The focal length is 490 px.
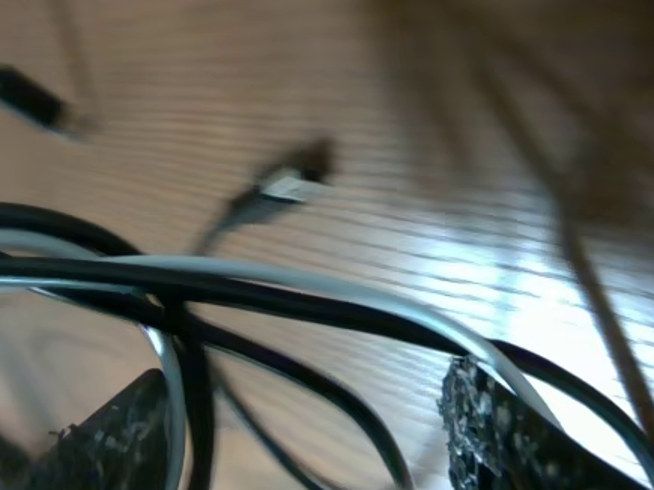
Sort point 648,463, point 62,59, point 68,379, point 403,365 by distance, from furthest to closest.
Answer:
point 68,379 → point 62,59 → point 403,365 → point 648,463

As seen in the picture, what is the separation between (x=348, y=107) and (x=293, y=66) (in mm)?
20

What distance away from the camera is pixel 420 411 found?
0.495ft

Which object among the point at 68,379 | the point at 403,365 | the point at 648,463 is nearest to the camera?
the point at 648,463

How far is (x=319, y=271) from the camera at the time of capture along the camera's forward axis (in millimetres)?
154

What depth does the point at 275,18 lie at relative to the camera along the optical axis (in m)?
0.13

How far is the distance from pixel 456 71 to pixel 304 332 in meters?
0.10

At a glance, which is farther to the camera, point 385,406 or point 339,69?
point 385,406

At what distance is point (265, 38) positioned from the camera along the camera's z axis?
13.5 centimetres

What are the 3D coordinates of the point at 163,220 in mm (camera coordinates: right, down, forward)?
(-66, -10, 192)

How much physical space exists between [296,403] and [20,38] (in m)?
0.20

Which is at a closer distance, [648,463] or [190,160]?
[648,463]

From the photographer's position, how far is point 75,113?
0.20 m

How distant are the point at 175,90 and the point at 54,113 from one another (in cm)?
8.5

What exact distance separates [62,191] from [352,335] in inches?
6.56

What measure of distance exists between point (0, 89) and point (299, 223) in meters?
0.18

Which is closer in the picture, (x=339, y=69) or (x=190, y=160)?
(x=339, y=69)

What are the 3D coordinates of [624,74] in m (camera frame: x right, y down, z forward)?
(0.056, -0.032, 0.094)

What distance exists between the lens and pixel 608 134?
99 millimetres

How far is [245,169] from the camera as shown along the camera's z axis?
156 millimetres

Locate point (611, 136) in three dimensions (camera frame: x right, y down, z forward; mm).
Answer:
(56, -21, 99)

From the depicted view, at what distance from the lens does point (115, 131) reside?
190mm

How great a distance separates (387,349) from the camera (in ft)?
0.49
